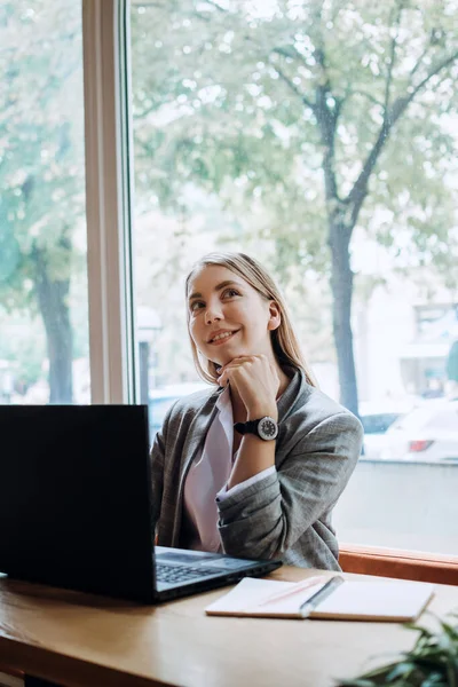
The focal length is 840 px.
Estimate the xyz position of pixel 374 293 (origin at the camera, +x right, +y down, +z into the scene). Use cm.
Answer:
(40, -14, 229)

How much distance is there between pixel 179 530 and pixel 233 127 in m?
1.29

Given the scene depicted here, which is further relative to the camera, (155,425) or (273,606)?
(155,425)

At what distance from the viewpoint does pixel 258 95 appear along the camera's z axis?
2500mm

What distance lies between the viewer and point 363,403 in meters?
2.33

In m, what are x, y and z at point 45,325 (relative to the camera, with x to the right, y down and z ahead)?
(-0.67, -0.06, 3.05)

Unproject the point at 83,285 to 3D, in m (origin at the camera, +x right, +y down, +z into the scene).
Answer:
(-0.51, -0.20, 2.95)

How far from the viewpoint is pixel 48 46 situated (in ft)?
9.86

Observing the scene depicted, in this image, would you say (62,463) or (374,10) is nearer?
(62,463)

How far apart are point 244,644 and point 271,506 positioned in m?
0.48

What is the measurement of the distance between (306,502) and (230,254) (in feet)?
2.14

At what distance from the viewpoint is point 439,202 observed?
2166mm

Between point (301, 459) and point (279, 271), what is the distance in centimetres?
86

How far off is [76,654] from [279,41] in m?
1.89

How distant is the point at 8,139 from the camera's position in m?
3.15

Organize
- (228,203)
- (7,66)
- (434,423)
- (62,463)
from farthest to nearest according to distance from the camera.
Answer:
1. (7,66)
2. (228,203)
3. (434,423)
4. (62,463)

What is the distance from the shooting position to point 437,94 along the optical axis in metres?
2.16

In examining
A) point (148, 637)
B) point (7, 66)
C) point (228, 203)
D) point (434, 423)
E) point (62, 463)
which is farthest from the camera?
point (7, 66)

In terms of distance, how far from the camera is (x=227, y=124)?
2586 millimetres

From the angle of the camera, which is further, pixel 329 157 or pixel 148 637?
pixel 329 157

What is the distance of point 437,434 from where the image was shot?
2.17 meters

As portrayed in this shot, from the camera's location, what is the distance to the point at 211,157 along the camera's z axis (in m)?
2.62

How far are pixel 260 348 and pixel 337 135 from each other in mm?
732
